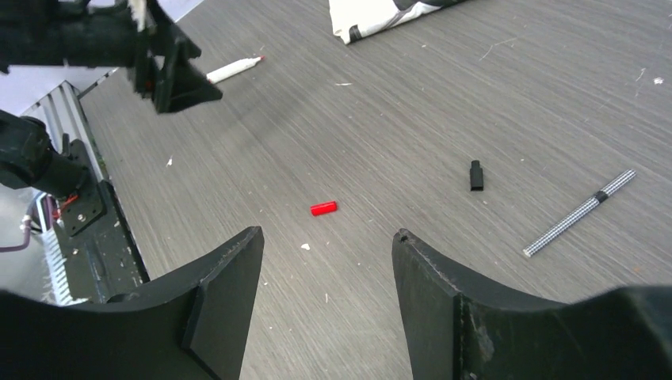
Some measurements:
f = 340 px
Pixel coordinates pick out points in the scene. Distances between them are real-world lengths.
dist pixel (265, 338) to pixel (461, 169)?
~29 cm
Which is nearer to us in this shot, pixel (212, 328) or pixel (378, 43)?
pixel (212, 328)
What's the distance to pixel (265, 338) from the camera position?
~37 cm
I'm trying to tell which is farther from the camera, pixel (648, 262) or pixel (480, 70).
pixel (480, 70)
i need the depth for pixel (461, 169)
~38 cm
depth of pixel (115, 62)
~34 cm
